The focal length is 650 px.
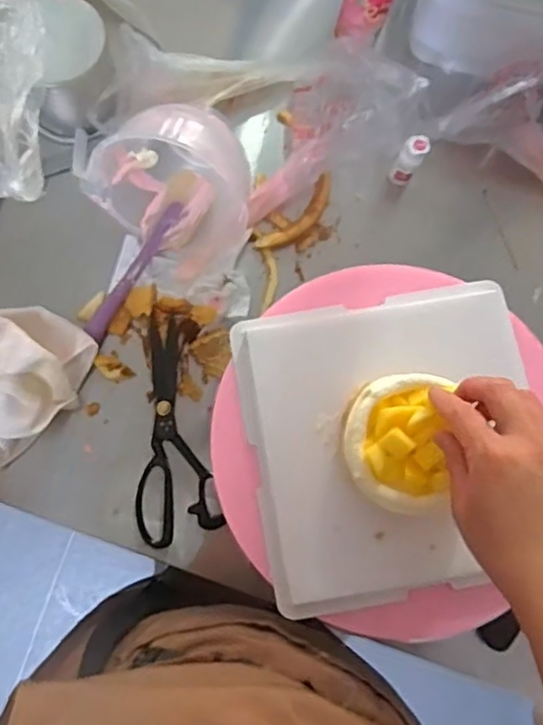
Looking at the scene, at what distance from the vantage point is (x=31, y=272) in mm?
739

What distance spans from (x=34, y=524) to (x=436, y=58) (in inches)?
44.03

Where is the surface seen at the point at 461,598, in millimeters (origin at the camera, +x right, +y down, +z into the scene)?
(145, 179, 527)

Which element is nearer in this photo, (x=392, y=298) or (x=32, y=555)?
(x=392, y=298)

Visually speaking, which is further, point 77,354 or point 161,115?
point 77,354

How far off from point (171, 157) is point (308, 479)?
0.364m

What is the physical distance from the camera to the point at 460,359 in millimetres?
514

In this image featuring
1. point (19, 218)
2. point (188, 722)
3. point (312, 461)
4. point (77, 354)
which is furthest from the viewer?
point (19, 218)

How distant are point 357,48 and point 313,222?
0.574ft

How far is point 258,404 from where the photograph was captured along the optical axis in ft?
1.730

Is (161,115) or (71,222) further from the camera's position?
(71,222)

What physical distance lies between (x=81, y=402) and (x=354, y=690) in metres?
0.352

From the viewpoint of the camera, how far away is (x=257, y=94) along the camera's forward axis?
0.717 metres

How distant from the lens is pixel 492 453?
396 millimetres

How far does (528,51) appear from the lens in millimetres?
655

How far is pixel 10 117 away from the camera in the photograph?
1.551ft

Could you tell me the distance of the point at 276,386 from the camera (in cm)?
52.6

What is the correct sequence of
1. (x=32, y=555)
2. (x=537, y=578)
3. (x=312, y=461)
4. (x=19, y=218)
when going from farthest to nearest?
(x=32, y=555) > (x=19, y=218) > (x=312, y=461) > (x=537, y=578)

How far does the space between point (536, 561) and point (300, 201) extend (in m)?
0.445

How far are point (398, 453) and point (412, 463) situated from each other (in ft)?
0.036

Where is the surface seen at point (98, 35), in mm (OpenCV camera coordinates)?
(-171, -323, 612)

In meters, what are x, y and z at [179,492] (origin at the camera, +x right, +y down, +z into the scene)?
(-0.091, 0.125, 0.640)

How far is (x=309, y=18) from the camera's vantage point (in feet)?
3.468
